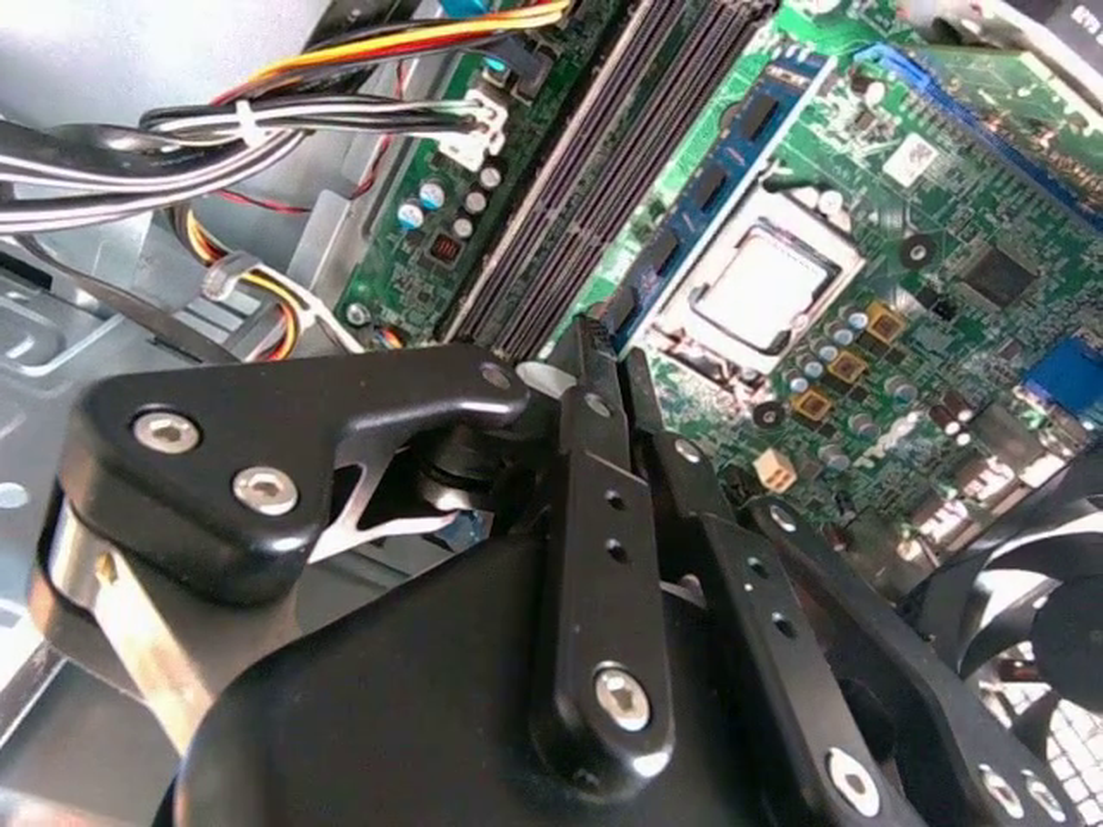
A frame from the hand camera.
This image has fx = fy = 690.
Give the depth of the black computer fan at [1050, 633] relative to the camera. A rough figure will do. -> The black computer fan at [1050, 633] sits 7in from the camera.
